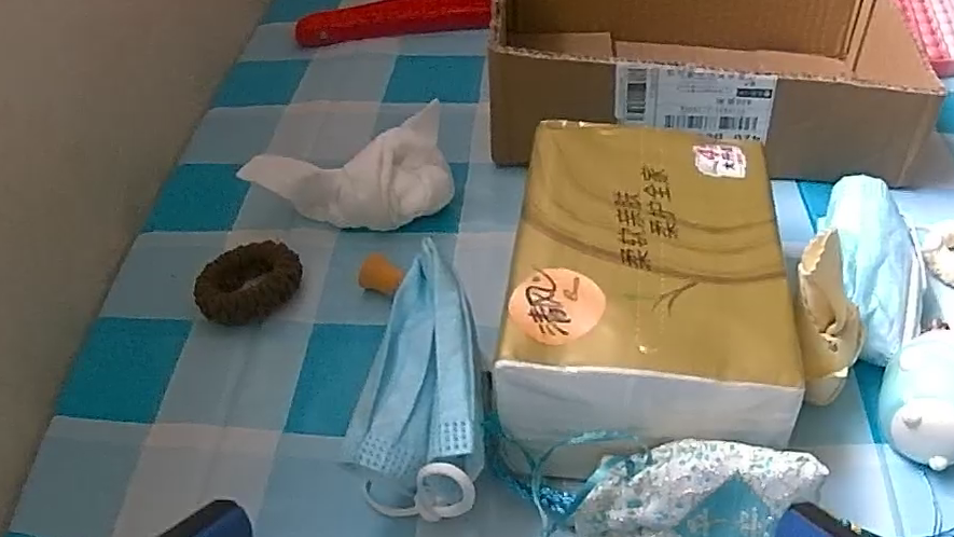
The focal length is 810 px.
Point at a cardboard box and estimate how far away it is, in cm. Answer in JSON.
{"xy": [826, 102], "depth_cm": 34.7}
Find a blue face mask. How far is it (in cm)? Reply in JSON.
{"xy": [413, 434], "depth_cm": 23.9}
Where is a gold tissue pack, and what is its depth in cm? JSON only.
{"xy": [646, 321], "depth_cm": 24.1}
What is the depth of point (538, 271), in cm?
25.6
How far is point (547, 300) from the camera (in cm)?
24.7
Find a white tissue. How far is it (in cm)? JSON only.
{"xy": [395, 180], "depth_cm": 35.0}
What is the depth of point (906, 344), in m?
0.265
